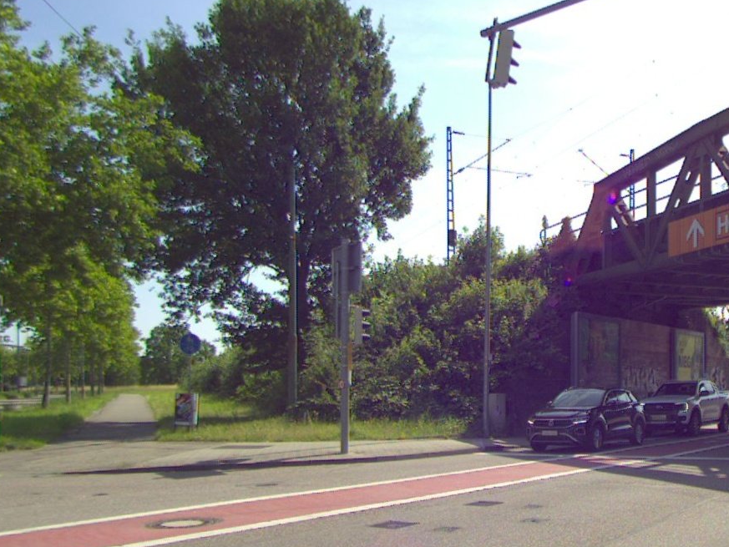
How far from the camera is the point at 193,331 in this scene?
25.2 metres

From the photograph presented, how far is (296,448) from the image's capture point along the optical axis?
1746 centimetres

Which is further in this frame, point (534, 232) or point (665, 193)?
point (534, 232)

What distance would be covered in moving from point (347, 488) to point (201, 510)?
2203mm

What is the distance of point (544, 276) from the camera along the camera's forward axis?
29.6 metres

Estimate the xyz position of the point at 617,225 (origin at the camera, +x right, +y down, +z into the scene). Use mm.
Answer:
(8945, -1700, 28470)

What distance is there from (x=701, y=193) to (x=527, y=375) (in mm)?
7822

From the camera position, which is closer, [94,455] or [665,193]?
[94,455]

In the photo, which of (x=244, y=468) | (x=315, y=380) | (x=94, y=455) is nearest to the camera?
(x=244, y=468)

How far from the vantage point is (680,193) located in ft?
80.3

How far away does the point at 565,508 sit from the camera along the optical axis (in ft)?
29.3

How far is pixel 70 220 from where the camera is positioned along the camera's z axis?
2405 centimetres

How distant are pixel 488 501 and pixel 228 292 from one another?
23025 mm

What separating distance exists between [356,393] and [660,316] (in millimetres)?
20291

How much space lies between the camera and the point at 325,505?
998cm

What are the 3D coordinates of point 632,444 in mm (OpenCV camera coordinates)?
(6026, 3688, 17685)

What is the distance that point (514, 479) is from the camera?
11956 mm

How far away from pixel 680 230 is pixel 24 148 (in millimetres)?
17562

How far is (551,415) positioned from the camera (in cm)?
1902

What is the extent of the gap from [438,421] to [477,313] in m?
5.04

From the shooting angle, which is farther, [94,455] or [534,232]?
[534,232]

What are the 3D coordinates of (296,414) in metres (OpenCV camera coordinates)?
(-2.04, 4.21, 26.07)

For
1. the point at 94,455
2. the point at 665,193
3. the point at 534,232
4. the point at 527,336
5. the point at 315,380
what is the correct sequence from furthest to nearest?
the point at 534,232
the point at 315,380
the point at 527,336
the point at 665,193
the point at 94,455
